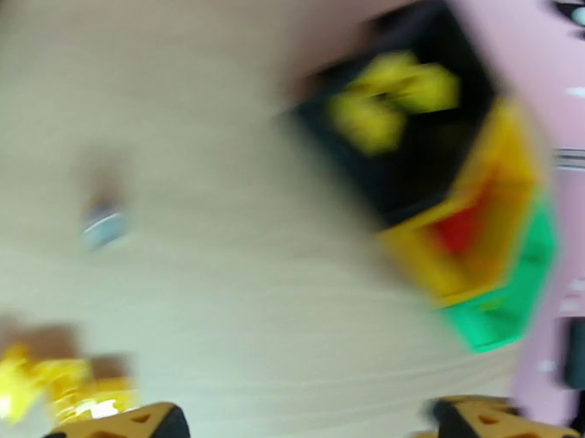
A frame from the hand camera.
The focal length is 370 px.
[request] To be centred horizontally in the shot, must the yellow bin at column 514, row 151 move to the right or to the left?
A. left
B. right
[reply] A
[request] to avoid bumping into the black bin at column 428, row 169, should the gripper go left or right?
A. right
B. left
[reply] B
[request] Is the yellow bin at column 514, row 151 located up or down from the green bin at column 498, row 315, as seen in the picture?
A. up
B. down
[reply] A
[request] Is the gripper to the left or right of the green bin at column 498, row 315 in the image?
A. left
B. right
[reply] A
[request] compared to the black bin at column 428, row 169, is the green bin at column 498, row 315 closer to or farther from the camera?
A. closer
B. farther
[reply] B
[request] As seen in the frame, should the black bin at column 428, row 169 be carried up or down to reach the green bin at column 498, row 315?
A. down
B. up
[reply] A
